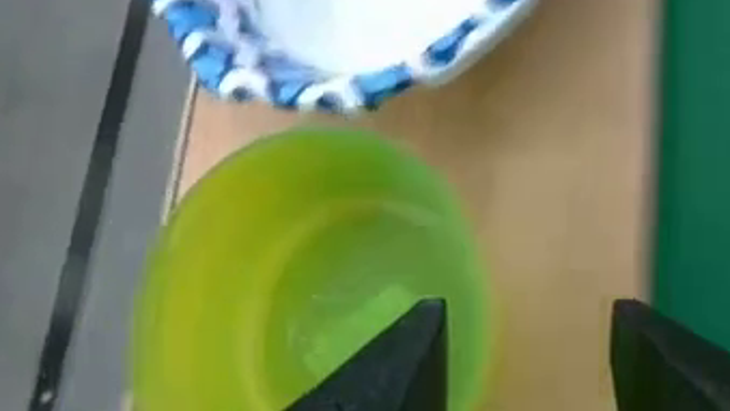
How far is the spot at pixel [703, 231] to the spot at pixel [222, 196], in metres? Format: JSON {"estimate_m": 0.173}
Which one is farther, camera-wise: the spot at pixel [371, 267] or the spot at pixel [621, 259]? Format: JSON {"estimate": "spot at pixel [371, 267]"}
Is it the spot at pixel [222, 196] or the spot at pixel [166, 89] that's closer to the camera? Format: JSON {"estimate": "spot at pixel [222, 196]"}
